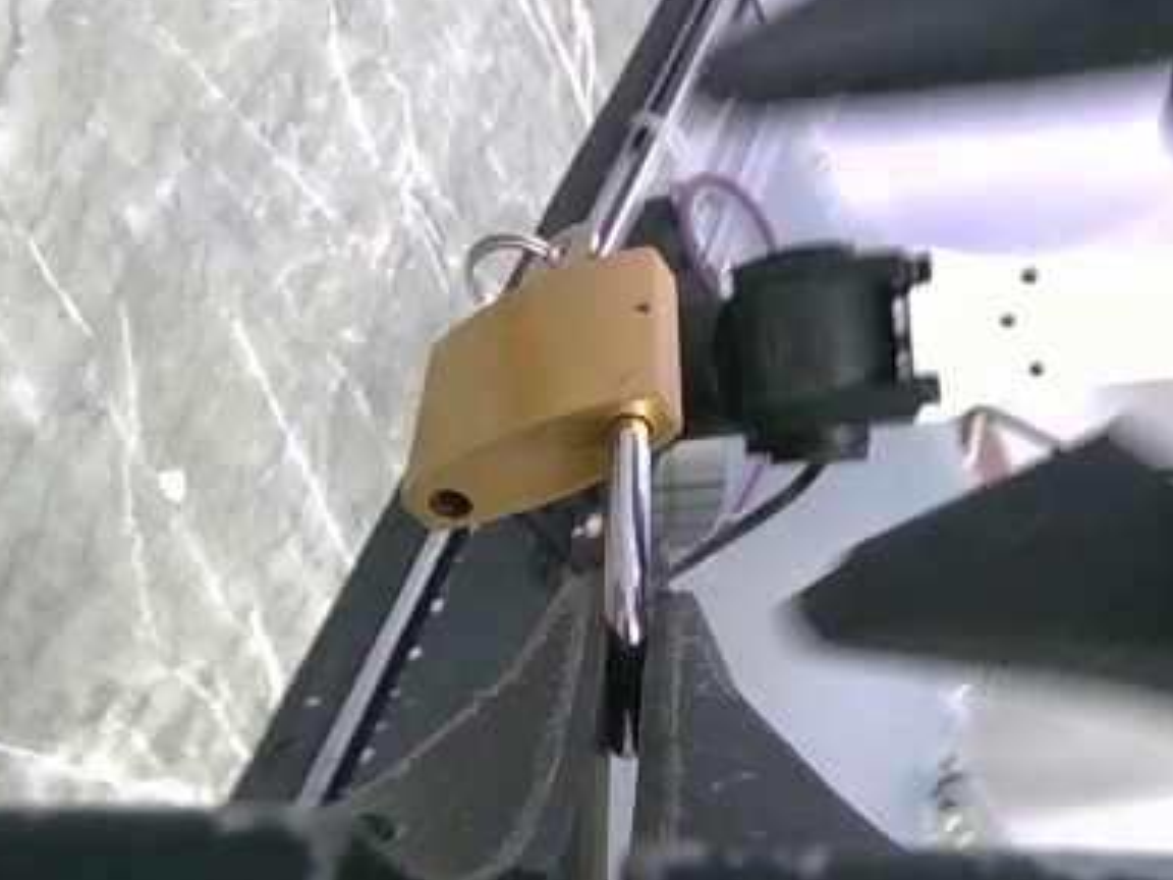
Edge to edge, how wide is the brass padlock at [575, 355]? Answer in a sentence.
The real width of the brass padlock at [575, 355] is roughly 3.4 cm.
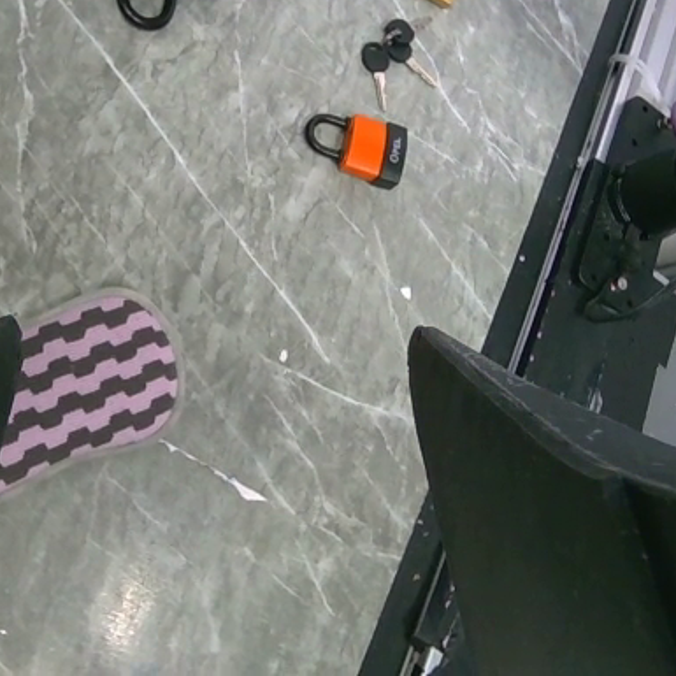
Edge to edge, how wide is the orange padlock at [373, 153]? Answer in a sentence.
The real width of the orange padlock at [373, 153] is roughly 4.3 cm.
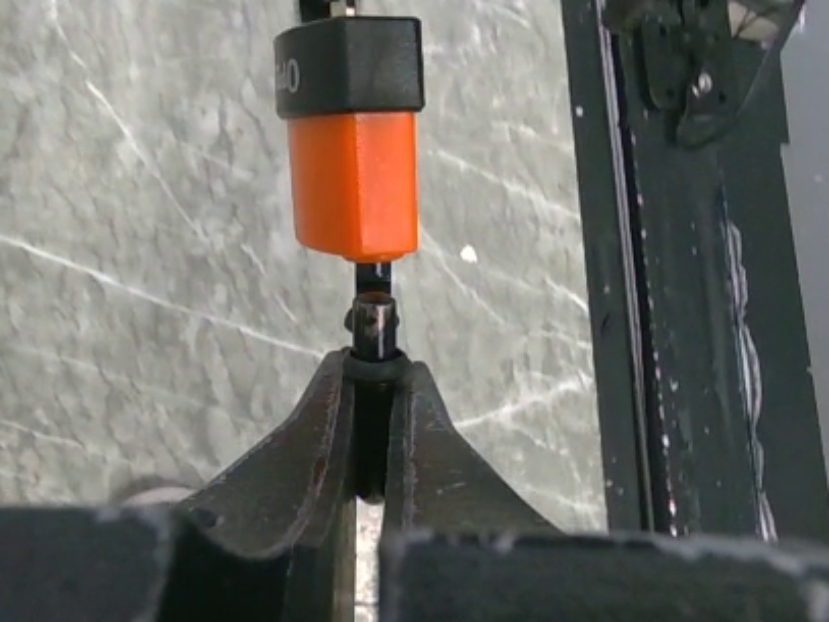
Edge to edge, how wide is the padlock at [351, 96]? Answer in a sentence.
The real width of the padlock at [351, 96] is roughly 2.3 cm.
